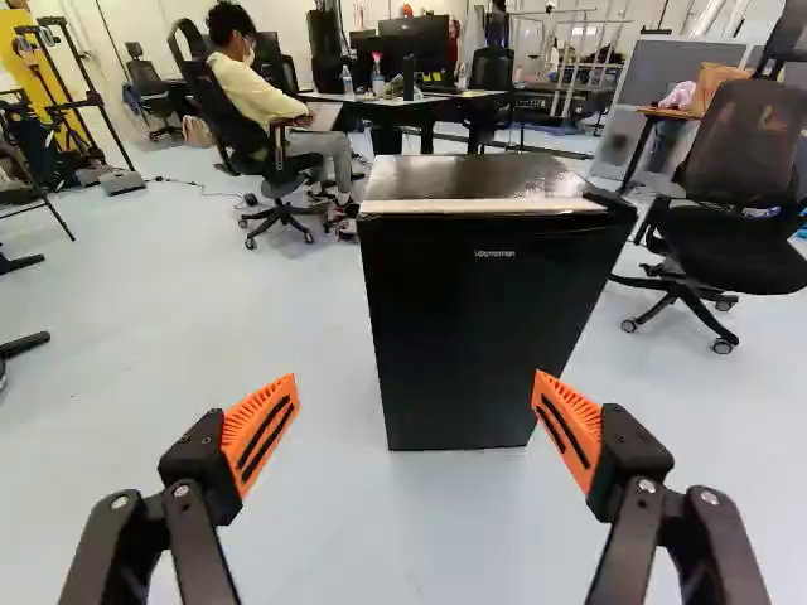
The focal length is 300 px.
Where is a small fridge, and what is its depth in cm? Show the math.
Pixel: (472, 315)
Edges: (368, 303), (598, 299)
Size in pixels = sqrt((598 - 368)^2 + (303 - 299)^2) = 230 px
Physical size ≈ 46.1 cm
Distance from the camera = focal length * physical size / size in pixels = 300 * 46.1 / 230 = 60.1 cm
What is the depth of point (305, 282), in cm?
178.2
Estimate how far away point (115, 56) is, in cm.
423.4
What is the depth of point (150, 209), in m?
2.858
